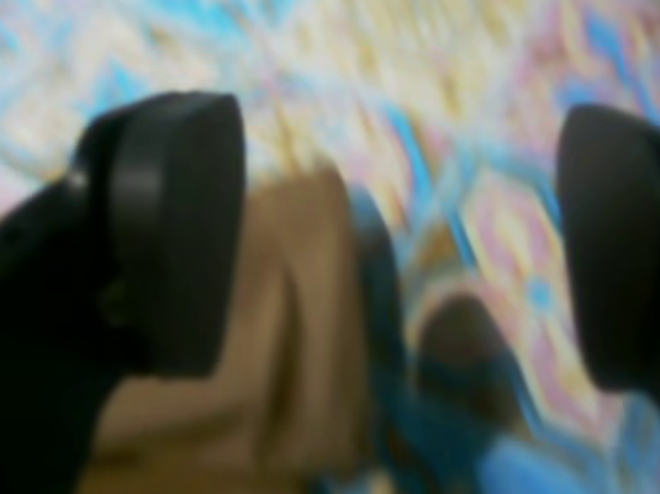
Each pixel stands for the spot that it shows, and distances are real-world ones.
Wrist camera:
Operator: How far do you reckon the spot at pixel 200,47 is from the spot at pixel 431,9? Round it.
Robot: 10 centimetres
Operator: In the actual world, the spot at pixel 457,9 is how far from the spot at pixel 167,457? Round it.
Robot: 19 centimetres
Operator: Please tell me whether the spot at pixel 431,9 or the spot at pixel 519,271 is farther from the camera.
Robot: the spot at pixel 431,9
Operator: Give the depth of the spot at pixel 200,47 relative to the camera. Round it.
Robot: 28 centimetres
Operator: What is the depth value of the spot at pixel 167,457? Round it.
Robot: 20 centimetres
